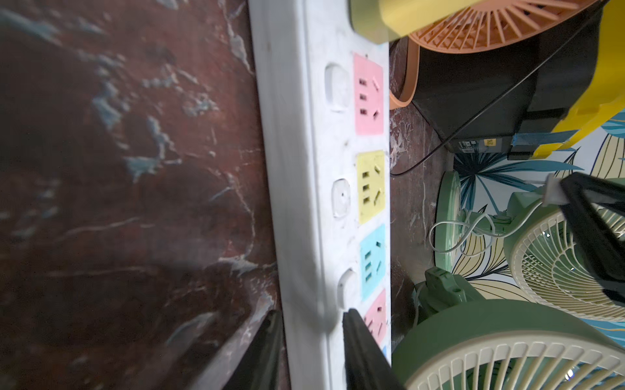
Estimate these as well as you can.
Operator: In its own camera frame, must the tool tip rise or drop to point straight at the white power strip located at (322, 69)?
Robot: up
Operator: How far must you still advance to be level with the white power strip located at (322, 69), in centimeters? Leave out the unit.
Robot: 2.9
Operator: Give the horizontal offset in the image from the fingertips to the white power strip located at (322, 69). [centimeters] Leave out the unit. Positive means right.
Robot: 0.4
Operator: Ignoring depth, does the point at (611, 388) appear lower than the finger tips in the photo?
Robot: yes
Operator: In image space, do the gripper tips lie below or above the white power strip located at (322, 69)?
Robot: below
